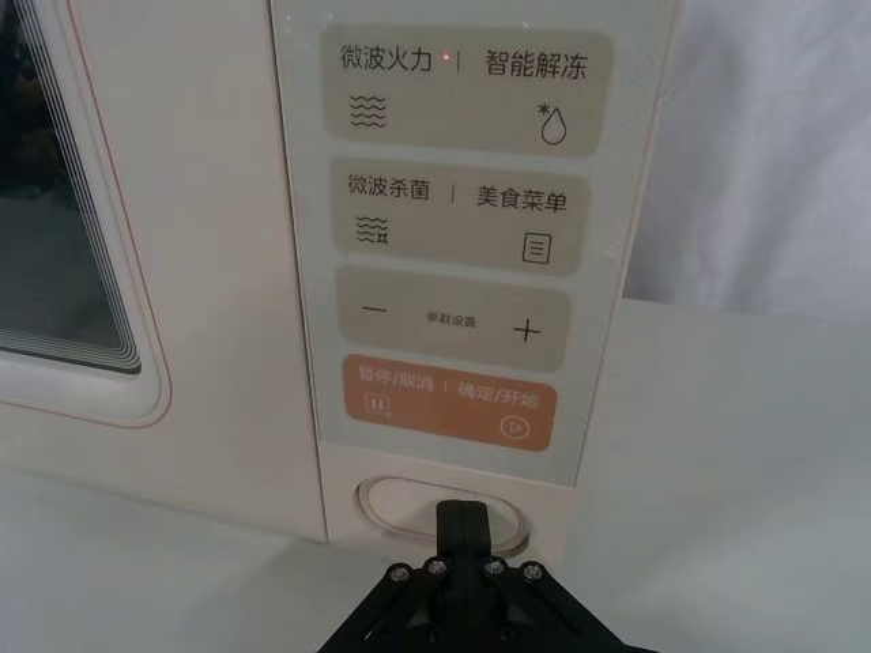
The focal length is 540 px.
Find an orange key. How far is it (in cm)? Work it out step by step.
Location: (449, 400)
Opposite edges: (344, 386), (553, 420)
Size in the image = sqrt((553 - 344)^2 + (420 - 386)^2) = 212 px
Real size ≈ 5.9 cm
Distance = focal length * real size / size in the image = 540 * 5.9 / 212 = 15.0 cm
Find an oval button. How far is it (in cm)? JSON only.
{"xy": [400, 506], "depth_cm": 17.4}
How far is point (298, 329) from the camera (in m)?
0.147
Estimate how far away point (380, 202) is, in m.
0.123
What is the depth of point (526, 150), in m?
0.110
